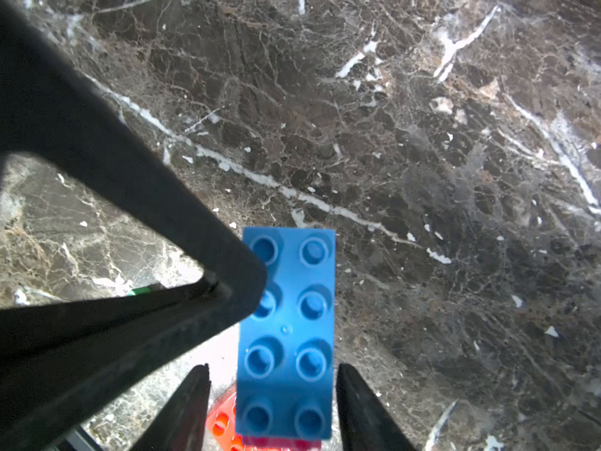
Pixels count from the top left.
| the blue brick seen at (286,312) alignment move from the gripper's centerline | right by 0.4 centimetres and up by 2.8 centimetres |
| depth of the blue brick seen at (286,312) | 8.4 centimetres |
